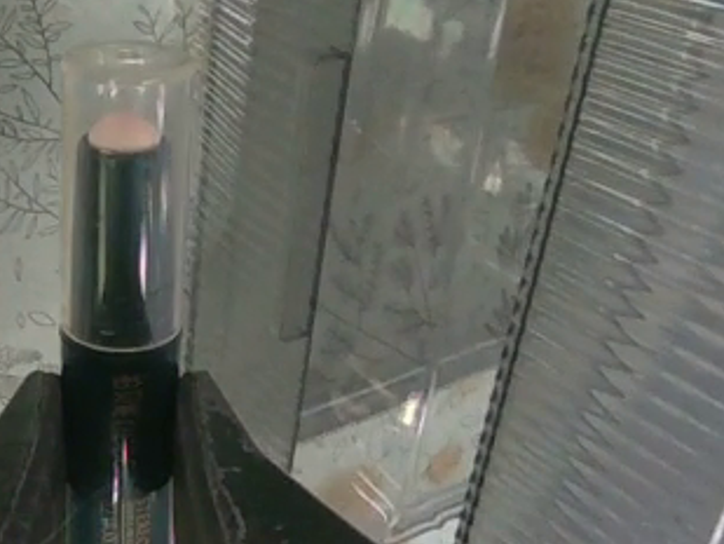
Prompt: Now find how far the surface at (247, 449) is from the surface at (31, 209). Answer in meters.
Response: roughly 0.159 meters

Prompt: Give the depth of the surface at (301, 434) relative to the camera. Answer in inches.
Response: roughly 10.3 inches

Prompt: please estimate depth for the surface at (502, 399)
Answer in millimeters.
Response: roughly 204 millimeters

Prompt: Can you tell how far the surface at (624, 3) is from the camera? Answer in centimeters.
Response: roughly 16.7 centimeters

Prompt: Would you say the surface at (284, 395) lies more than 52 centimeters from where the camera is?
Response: no

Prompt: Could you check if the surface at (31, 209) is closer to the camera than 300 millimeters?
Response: yes

